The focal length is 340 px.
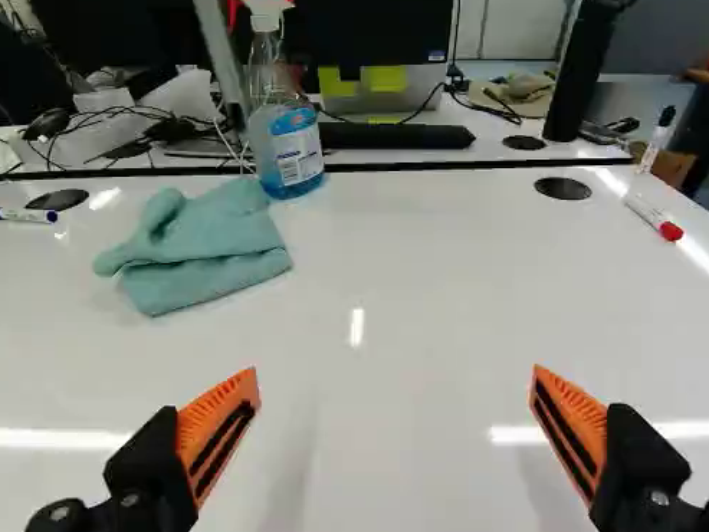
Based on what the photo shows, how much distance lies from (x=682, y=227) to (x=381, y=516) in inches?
21.70

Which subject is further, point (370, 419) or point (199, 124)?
point (199, 124)

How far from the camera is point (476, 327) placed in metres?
0.318

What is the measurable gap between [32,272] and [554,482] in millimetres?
581

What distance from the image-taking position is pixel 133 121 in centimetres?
80.7

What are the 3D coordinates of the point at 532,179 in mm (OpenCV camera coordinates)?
(319, -155, 600)

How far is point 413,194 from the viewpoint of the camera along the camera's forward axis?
57.0cm

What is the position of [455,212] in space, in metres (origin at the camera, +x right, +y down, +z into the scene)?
(0.152, -0.081, 0.513)

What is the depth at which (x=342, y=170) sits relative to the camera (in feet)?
2.232

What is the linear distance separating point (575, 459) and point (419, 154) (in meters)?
0.665

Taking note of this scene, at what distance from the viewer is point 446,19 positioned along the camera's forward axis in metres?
0.669

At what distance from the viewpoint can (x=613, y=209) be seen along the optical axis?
0.497 meters

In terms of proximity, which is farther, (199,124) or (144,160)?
(199,124)

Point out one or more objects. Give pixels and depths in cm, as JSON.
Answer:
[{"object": "spray bottle", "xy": [286, 133], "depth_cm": 53.2}, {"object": "white counter", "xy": [391, 304], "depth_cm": 35.3}, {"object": "towel", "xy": [199, 249], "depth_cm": 38.7}]

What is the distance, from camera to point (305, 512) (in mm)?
199

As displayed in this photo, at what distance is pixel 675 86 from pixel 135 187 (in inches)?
103.08

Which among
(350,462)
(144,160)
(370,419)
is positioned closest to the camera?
(350,462)

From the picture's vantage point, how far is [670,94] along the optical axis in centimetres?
184.2
